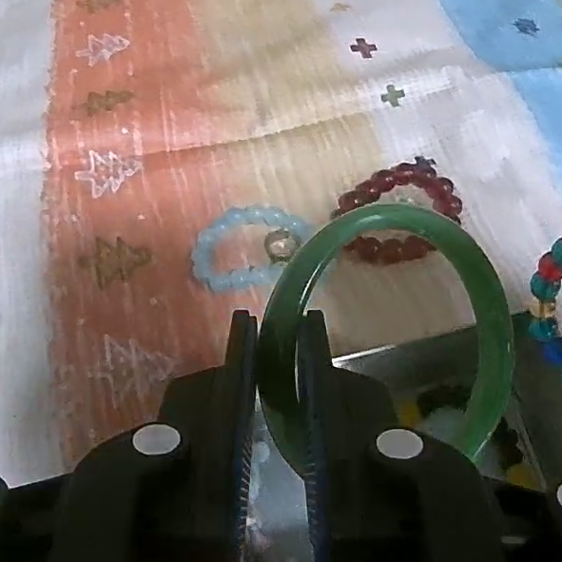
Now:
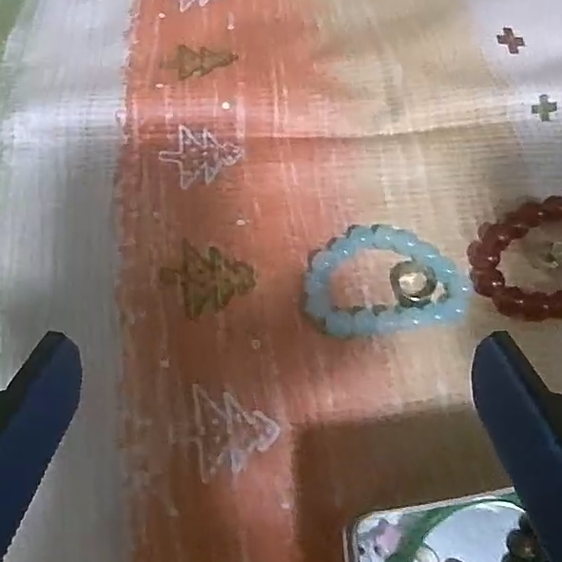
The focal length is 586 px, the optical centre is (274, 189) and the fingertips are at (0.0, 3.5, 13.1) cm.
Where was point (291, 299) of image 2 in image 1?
[181, 267]
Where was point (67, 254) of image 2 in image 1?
[6, 256]
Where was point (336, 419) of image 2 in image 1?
[222, 352]
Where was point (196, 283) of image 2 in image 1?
[106, 264]
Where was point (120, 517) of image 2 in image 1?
[50, 441]
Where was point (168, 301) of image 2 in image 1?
[85, 279]
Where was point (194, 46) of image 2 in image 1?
[101, 91]
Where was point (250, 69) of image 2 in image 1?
[144, 102]
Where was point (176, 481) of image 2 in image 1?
[94, 408]
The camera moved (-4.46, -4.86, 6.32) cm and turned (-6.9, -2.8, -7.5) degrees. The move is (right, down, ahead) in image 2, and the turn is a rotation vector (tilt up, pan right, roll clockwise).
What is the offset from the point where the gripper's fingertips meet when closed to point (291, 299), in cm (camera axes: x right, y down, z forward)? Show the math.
Same point in image 1: (181, 267)
Lens distortion: small
Corrected for the turn = (181, 267) rotated by (6.9, 2.8, 7.5) degrees = (206, 185)
Parallax in y = 185 - 299 = -114 px
Pixels from centre = 185 - 189 = -4 px
Depth = (focal length * move down - pixels from centre * move ahead) / parallax = (586 * (-4.86) - (-4) * 6.32) / (-114) = (-2847.96 - (-25.28)) / (-114) = -2822.68 / (-114) = 24.8 cm
Right of the camera = (x - centre x) * depth / focal length = (291 - 274) * 24.8 / 586 = 0.7 cm
Down from the camera = (y - centre y) * depth / focal length = (299 - 189) * 24.8 / 586 = 4.7 cm
From the fingertips = (right, down, depth) - fingertips = (0.7, 4.7, 24.8) - (0.0, 3.5, 13.1) = (0.7, 1.2, 11.7) cm
Between the fingers? no
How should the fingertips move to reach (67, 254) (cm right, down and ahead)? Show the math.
Same point in image 1: (6, 256)
Lens distortion: noticeable, but triangulation still works here
Corrected for the turn = (6, 256) rotated by (6.9, 2.8, 7.5) degrees = (39, 152)
Parallax in y = 152 - 254 = -102 px
Pixels from centre = 152 - 189 = -37 px
Depth = (focal length * move down - pixels from centre * move ahead) / parallax = (586 * (-4.86) - (-37) * 6.32) / (-102) = (-2847.96 - (-233.84)) / (-102) = -2614.12 / (-102) = 25.6 cm
Right of the camera: about -9.6 cm
Down from the camera: about 3.0 cm
From the fingertips = (right, down, depth) - fingertips = (-9.6, 3.0, 25.6) - (0.0, 3.5, 13.1) = (-9.6, -0.5, 12.5) cm
Between the fingers? no
